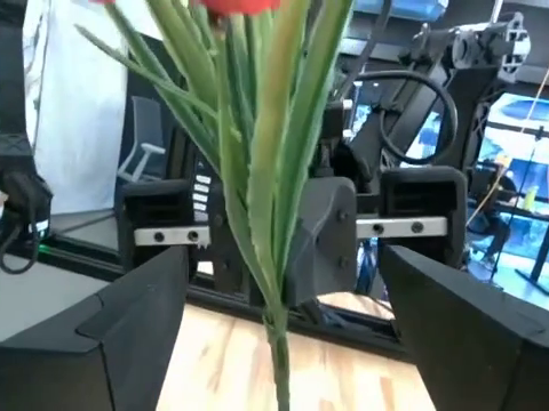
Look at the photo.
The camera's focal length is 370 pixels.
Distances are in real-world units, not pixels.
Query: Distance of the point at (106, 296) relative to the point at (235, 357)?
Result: Estimated: 15.1 inches.
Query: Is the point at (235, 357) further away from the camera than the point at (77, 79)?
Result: no
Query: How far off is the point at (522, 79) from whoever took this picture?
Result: The camera is 156.1 inches from the point at (522, 79).
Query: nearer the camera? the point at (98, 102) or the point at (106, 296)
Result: The point at (106, 296), I think.
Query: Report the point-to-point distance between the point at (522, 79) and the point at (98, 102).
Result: approx 165.4 inches
